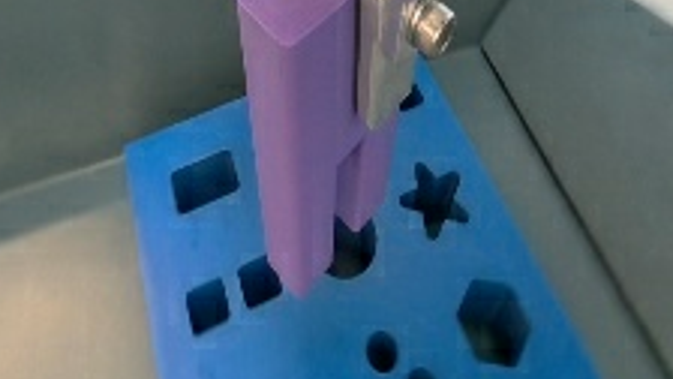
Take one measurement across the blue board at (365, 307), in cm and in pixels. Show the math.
True size ≈ 23.4 cm
Edges: (155, 346), (542, 275)
Apparent size = √((542 − 155)² + (346 − 275)²) = 393 px
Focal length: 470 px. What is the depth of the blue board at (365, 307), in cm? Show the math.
Distance = focal length × true size / apparent size = 470 × 23.4 / 393 = 28.0 cm
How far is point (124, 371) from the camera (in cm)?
30.9
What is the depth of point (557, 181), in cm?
38.0
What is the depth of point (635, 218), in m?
0.334
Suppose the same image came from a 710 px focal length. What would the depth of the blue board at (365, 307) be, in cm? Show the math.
Distance = focal length × true size / apparent size = 710 × 23.4 / 393 = 42.3 cm
